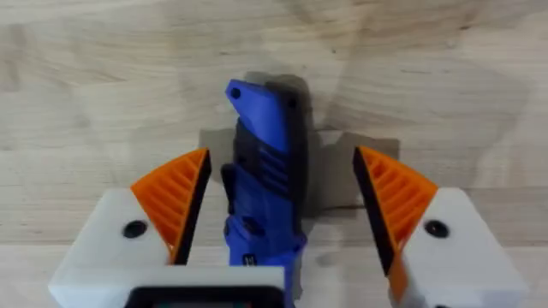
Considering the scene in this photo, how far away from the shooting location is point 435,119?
0.677 ft

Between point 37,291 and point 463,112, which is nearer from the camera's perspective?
point 463,112

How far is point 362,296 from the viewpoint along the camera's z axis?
25.0 centimetres

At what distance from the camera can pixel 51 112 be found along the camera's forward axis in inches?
9.51

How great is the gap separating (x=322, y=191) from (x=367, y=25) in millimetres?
117

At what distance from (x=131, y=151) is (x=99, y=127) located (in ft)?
0.10

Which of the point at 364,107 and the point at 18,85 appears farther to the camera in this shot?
the point at 18,85

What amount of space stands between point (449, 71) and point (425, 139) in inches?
1.79

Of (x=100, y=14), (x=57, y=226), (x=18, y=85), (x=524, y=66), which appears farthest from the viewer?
(x=57, y=226)

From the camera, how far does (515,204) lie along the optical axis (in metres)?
0.21

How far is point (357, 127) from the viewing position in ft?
0.70

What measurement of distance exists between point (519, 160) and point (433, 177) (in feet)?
0.18

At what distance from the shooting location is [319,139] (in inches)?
8.67

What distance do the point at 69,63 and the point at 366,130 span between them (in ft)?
0.72

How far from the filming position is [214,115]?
0.740ft

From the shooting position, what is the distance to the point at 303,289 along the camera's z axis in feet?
0.84

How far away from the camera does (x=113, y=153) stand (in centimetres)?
24.4

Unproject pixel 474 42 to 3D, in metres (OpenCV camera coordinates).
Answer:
(0.121, -0.066, 0.192)

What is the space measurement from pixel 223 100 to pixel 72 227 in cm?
17.7

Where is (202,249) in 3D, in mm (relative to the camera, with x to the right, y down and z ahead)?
(-62, 82, 257)

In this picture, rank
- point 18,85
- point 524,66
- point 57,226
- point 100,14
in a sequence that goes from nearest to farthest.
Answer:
point 524,66 → point 100,14 → point 18,85 → point 57,226

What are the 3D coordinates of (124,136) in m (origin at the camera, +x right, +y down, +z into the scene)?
(-0.117, -0.010, 0.239)

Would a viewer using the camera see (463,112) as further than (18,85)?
No
